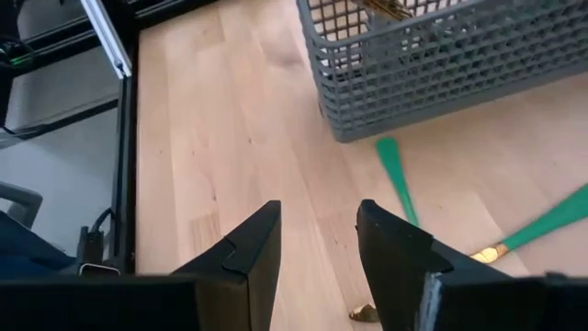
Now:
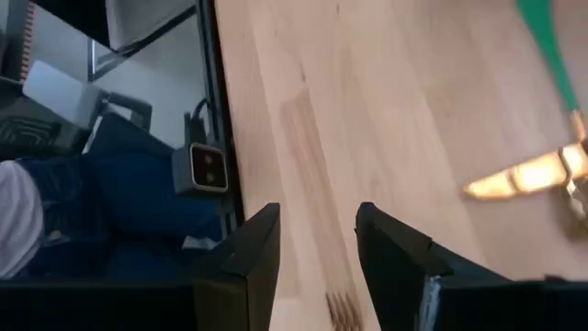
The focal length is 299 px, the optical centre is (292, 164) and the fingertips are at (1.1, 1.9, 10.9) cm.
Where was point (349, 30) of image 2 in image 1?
[258, 160]
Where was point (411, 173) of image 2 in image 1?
[307, 295]
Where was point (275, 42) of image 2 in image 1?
[191, 162]
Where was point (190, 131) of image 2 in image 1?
[85, 247]
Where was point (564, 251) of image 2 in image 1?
out of view
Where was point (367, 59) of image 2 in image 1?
[272, 187]
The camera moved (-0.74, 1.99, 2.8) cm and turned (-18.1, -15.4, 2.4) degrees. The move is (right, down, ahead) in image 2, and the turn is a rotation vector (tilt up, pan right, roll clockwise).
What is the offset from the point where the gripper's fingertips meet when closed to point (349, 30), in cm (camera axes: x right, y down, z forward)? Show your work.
In image 1: (258, 160)
Lens distortion: small
Without the rotation = (258, 160) rotated by (18.1, 15.4, -2.4) degrees = (338, 61)
Disparity in y = 61 - 30 = 31 px
Pixels from centre = 61 - 164 = -103 px
Depth = (focal length · move down - pixels from centre · move ahead) / disparity = (299 · 1.99 - (-103) · 2.8) / 31 = (595.01 - (-288.4)) / 31 = 883.41 / 31 = 28.5 cm
Right of the camera = (x - centre x) · depth / focal length = (349 - 292) · 28.5 / 299 = 5.4 cm
Down from the camera = (y - centre y) · depth / focal length = (30 - 164) · 28.5 / 299 = -12.8 cm
From the fingertips = (right, down, depth) - fingertips = (5.4, -12.8, 28.5) - (1.1, 1.9, 10.9) = (4.3, -14.7, 17.6) cm
Between the fingers? no
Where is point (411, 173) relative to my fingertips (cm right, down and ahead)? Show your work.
In image 1: (307, 295)
Lens distortion: small
Without the rotation = (307, 295) rotated by (18.1, 15.4, -2.4) degrees = (390, 194)
Disparity in x = 390 - 411 = -21 px
Pixels from centre = 390 - 292 = 98 px
Depth = (focal length · move right - pixels from centre · move ahead) / disparity = (299 · (-0.74) - 98 · 2.8) / (-21) = (-221.26 - 274.4) / (-21) = -495.66 / (-21) = 23.6 cm
Right of the camera = (x - centre x) · depth / focal length = (411 - 292) · 23.6 / 299 = 9.4 cm
Down from the camera = (y - centre y) · depth / focal length = (173 - 164) · 23.6 / 299 = 0.7 cm
From the fingertips = (right, down, depth) - fingertips = (9.4, 0.7, 23.6) - (1.1, 1.9, 10.9) = (8.3, -1.2, 12.7) cm
Between the fingers? no
